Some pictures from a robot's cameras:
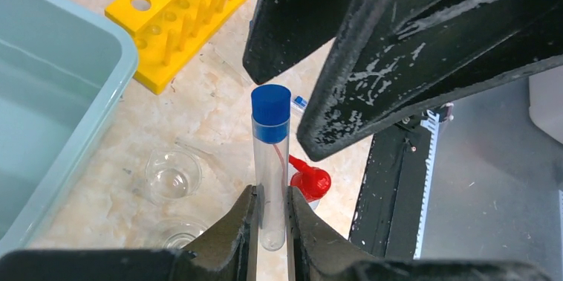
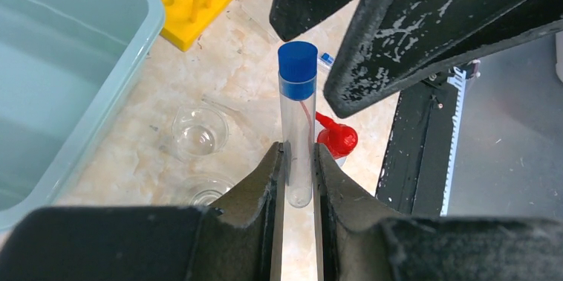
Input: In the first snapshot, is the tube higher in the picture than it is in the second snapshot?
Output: no
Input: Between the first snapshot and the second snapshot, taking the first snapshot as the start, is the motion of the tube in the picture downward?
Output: no
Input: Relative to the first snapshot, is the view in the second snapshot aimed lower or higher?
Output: lower
